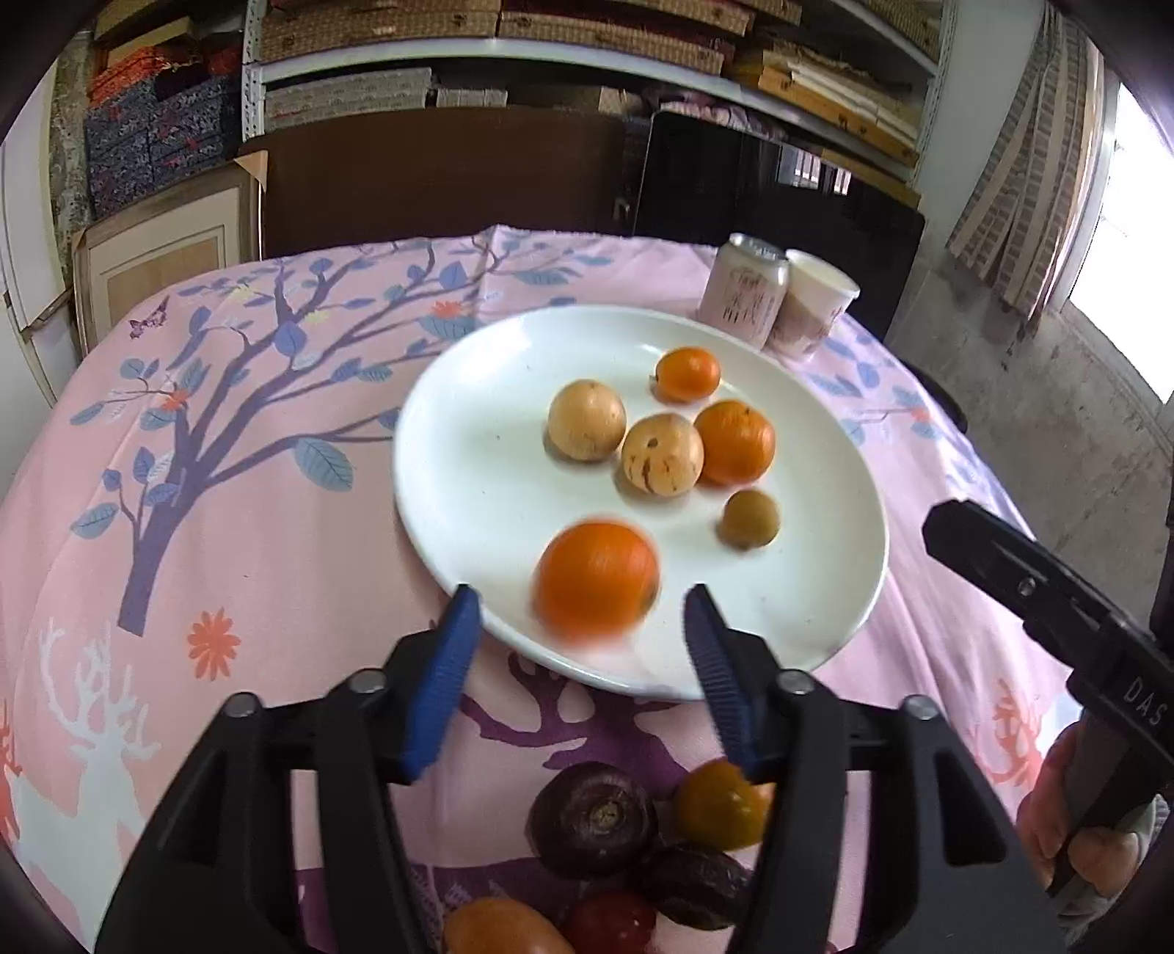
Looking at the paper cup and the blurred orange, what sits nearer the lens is the blurred orange.
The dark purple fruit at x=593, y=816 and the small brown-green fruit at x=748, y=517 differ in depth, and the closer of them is the dark purple fruit.
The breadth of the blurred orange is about 42 millimeters.
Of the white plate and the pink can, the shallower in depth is the white plate.
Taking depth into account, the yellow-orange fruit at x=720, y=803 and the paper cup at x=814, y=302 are 359 millimeters apart.
